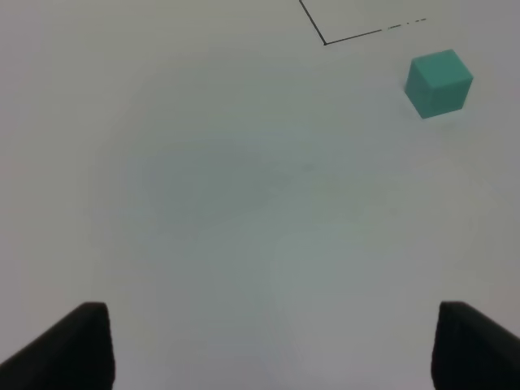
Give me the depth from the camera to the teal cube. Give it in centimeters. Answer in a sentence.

The teal cube has a depth from the camera of 44.1 centimetres.

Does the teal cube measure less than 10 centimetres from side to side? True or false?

True.

